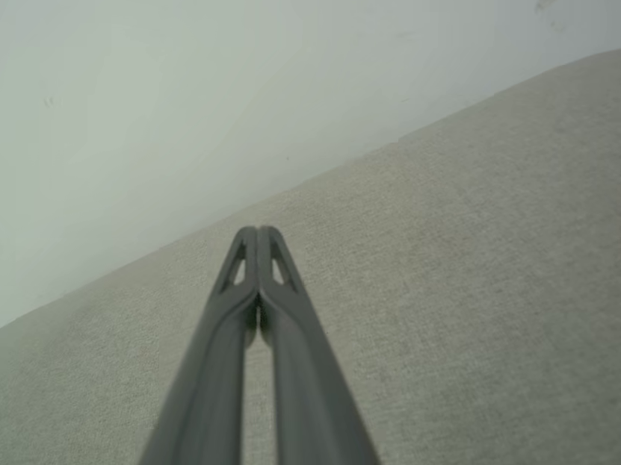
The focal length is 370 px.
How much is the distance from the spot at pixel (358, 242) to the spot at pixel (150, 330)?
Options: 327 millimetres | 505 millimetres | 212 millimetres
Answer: 212 millimetres
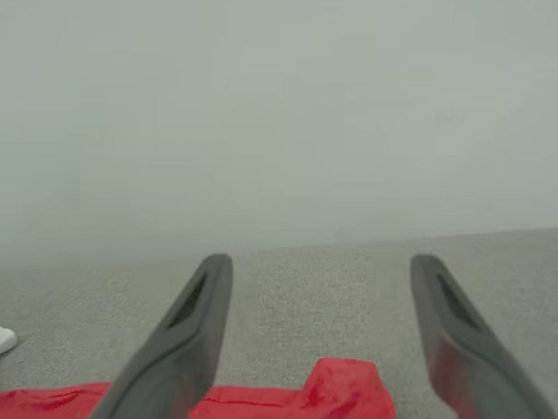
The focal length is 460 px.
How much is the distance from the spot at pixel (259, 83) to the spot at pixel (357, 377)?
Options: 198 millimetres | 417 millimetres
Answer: 417 millimetres
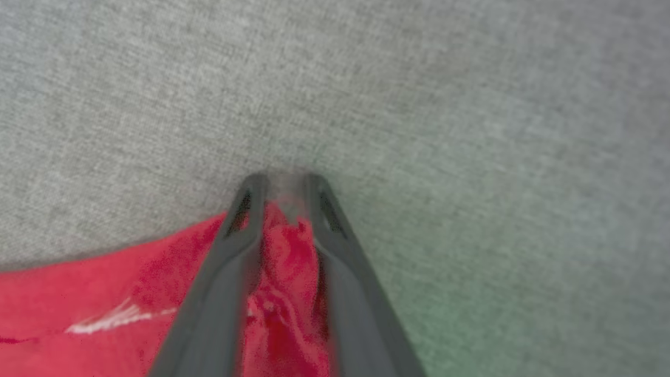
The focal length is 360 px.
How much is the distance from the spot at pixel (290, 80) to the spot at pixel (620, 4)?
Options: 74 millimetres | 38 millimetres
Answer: 74 millimetres
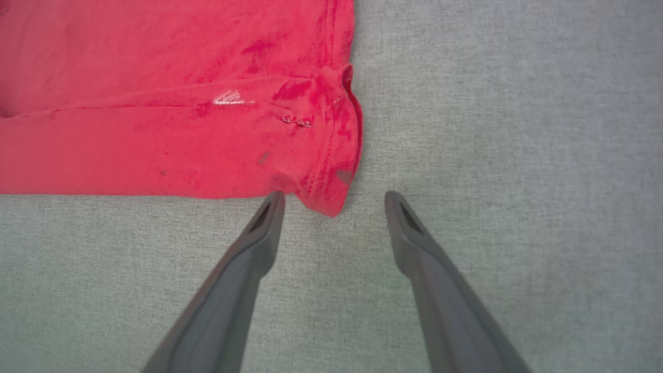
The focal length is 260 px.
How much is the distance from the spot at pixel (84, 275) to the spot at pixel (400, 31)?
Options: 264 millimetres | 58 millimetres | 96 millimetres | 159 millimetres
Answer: 264 millimetres
